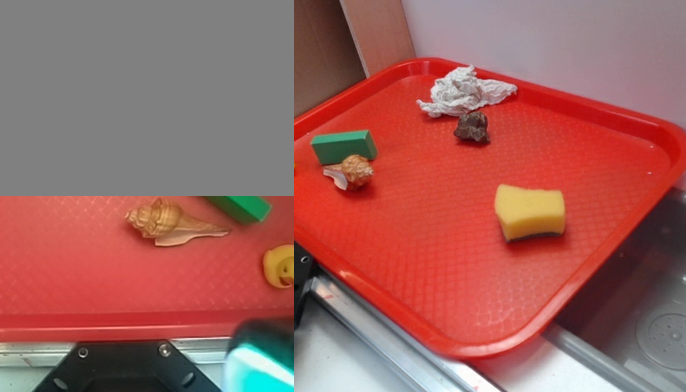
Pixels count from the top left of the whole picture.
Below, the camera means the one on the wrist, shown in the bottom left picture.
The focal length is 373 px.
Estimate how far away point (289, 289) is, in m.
0.290
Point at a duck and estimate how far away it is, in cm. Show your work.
Pixel: (286, 266)
Endpoints: (279, 247), (290, 286)
Size in pixels = √((290 - 279)² + (286 - 247)²) = 41 px
Physical size ≈ 3.0 cm
Distance from the camera = focal length × physical size / size in pixels = 373 × 3.0 / 41 = 27.3 cm
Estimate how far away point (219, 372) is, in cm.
28.7
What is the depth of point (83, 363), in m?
0.272
